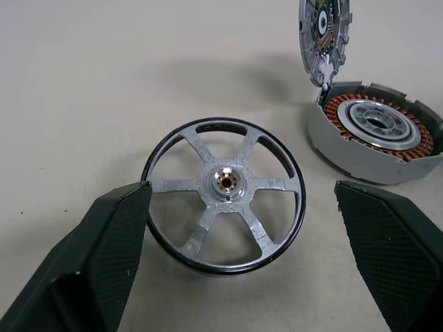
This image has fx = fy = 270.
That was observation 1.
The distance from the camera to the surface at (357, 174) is 17.7 cm.
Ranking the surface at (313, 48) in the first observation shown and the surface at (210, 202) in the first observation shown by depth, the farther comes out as the surface at (313, 48) in the first observation shown.
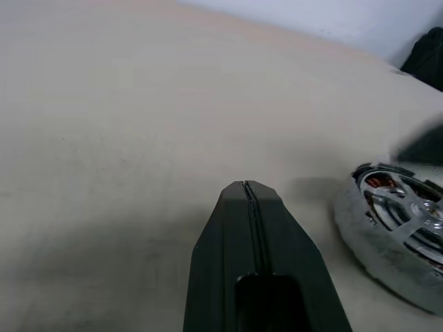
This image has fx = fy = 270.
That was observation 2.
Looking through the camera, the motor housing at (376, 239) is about 13.7 cm away.
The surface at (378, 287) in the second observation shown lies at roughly 14.2 cm from the camera.
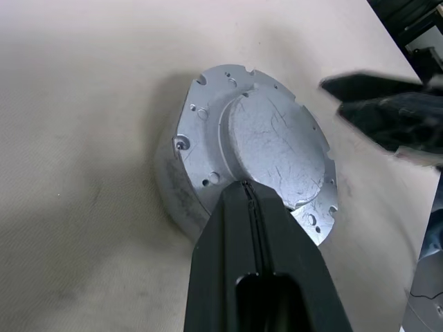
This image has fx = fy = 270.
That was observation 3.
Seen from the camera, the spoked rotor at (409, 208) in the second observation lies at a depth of 14.0 cm.
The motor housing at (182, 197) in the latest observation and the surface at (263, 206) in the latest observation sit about 3.9 cm from each other.
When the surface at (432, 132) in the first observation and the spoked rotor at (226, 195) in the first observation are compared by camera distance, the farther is the surface at (432, 132) in the first observation.
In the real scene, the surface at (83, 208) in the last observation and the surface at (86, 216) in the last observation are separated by 0.3 cm, point to point.
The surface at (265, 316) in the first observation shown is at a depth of 12.1 cm.
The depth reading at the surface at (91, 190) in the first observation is 15.5 cm.
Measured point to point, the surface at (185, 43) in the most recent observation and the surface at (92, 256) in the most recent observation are 13.0 cm apart.
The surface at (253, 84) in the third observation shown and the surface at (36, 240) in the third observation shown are 11.2 cm apart.
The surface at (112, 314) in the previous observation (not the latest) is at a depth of 9.8 cm.
